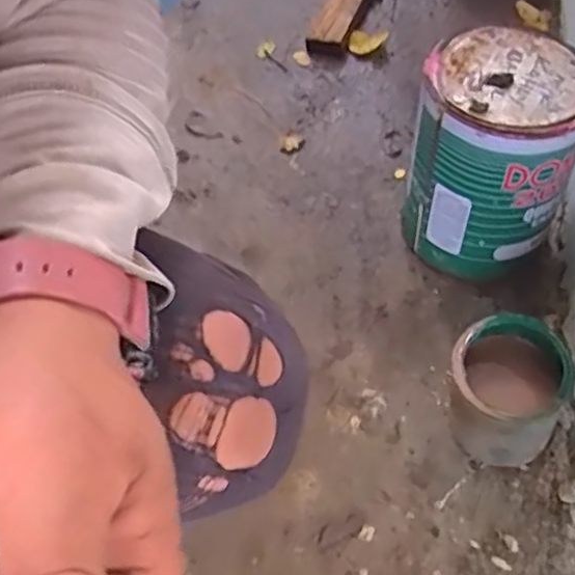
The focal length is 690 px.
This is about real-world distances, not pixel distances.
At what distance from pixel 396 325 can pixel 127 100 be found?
1.546 ft

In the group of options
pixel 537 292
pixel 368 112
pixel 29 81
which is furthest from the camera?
pixel 368 112

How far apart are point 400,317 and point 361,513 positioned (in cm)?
20.9

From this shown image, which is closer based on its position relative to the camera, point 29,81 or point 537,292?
point 29,81

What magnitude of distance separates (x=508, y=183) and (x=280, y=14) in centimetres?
49.2

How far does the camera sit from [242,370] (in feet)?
0.950

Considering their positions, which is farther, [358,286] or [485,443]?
[358,286]

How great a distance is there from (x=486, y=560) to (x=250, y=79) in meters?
0.650

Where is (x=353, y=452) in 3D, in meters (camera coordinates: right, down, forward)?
(0.062, 0.153, 0.639)

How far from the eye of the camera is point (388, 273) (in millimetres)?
747

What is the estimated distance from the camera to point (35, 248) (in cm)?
21.6

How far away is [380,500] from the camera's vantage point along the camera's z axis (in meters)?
0.611

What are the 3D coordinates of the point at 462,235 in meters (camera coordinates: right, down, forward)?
(0.177, -0.053, 0.685)

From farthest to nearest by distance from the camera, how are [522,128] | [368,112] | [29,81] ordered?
[368,112] > [522,128] > [29,81]

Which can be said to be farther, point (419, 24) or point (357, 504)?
point (419, 24)

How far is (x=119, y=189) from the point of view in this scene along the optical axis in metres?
0.254

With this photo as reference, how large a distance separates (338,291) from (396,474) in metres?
0.208

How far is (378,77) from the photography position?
36.02 inches

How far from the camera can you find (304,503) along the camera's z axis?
61.1 centimetres

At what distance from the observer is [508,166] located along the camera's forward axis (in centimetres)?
59.6

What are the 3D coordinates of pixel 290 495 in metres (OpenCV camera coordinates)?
(0.003, 0.184, 0.615)

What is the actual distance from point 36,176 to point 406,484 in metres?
0.472

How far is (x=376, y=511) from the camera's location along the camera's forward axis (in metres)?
0.606
